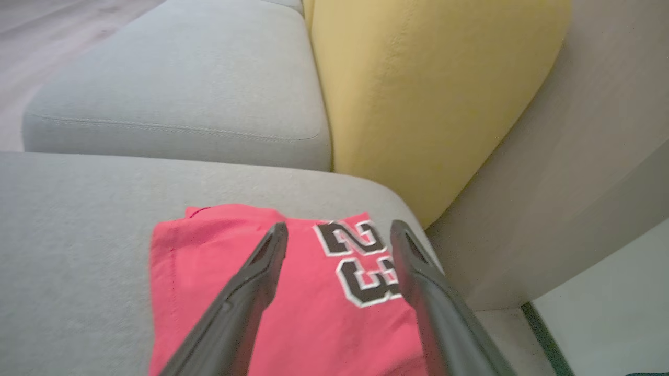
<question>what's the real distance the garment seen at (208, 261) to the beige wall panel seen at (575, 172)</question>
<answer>~19.9 in</answer>
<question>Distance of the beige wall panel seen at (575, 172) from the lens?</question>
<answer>~14.8 in</answer>
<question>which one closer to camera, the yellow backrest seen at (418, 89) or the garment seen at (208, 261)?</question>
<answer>the garment</answer>
